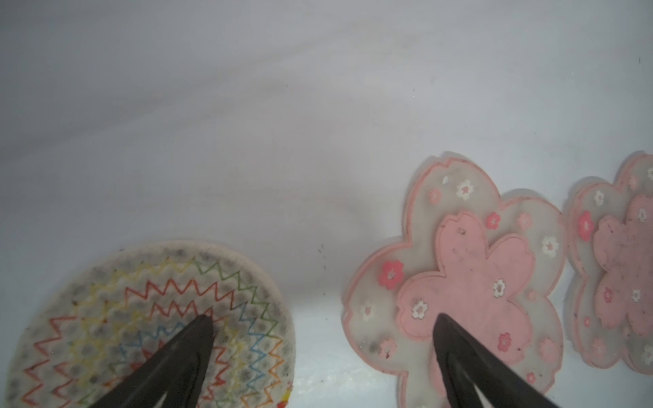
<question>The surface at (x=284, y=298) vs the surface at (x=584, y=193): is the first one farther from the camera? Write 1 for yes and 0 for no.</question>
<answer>0</answer>
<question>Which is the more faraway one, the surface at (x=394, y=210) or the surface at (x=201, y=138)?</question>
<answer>surface at (x=394, y=210)</answer>
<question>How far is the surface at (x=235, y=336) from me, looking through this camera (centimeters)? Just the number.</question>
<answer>10.4</answer>
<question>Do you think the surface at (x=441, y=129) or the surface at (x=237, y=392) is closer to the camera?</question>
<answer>surface at (x=237, y=392)</answer>
